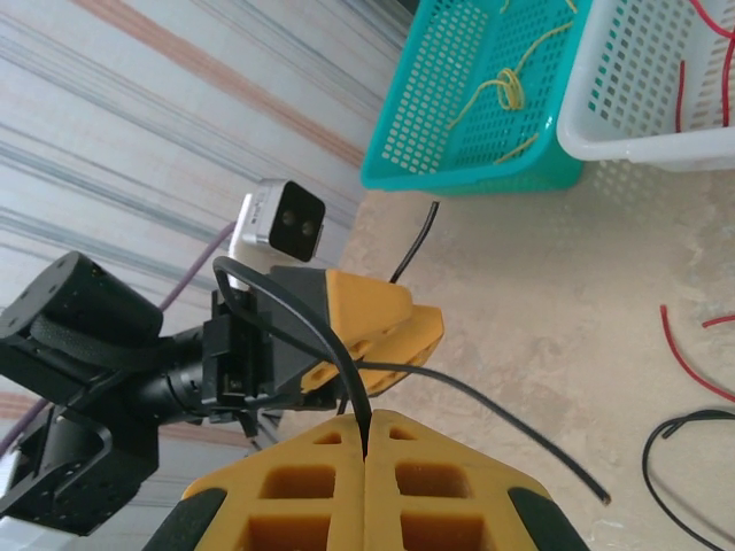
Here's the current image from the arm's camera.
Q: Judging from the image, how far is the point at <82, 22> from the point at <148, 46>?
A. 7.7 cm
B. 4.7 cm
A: A. 7.7 cm
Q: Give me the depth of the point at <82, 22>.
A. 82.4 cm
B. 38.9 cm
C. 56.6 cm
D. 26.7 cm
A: C. 56.6 cm
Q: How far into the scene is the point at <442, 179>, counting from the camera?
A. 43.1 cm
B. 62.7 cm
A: A. 43.1 cm
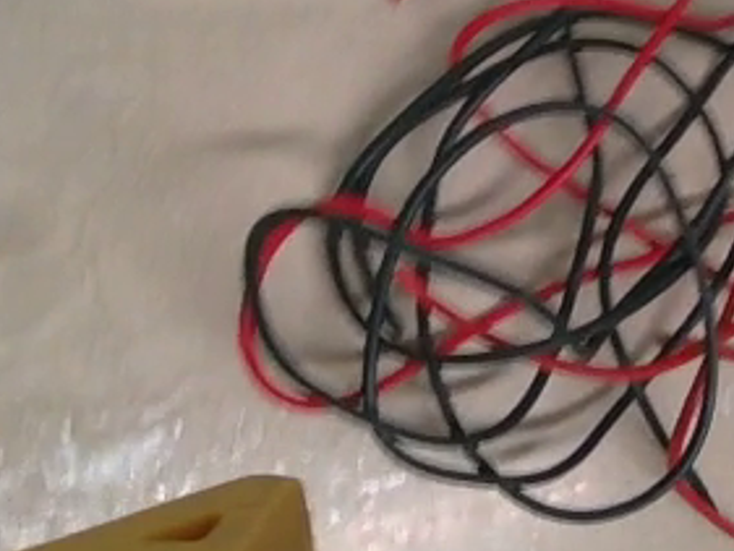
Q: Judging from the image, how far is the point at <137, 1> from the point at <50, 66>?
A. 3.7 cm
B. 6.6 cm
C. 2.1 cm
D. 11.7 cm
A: C. 2.1 cm
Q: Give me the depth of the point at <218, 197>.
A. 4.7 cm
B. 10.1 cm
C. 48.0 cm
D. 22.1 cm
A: D. 22.1 cm
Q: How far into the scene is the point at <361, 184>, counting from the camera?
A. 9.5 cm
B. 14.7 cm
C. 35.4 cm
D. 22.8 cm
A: D. 22.8 cm
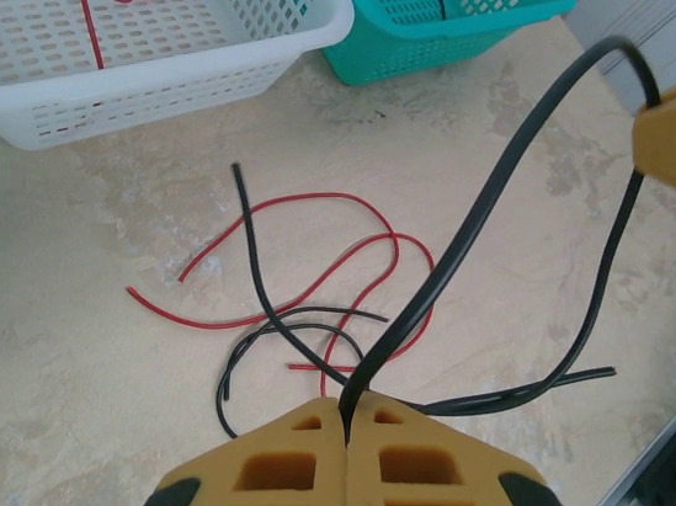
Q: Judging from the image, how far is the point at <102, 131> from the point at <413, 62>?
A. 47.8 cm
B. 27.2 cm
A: B. 27.2 cm
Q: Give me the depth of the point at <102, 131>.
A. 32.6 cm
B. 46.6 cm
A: A. 32.6 cm
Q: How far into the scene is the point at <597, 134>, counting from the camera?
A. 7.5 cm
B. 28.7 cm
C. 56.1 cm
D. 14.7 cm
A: C. 56.1 cm
